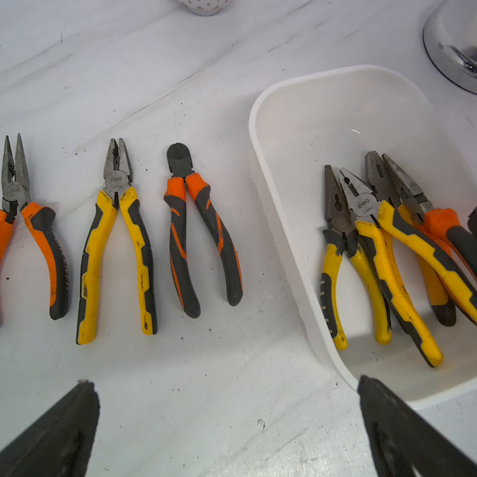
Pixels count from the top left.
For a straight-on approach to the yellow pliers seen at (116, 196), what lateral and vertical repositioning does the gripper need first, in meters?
I'd say 0.095 m left and 0.011 m up.
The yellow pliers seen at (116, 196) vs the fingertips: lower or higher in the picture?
In the picture, the yellow pliers seen at (116, 196) appears higher than the fingertips.
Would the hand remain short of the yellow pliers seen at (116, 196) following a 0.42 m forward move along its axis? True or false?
False
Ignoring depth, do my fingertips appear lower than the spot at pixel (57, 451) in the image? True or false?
False.
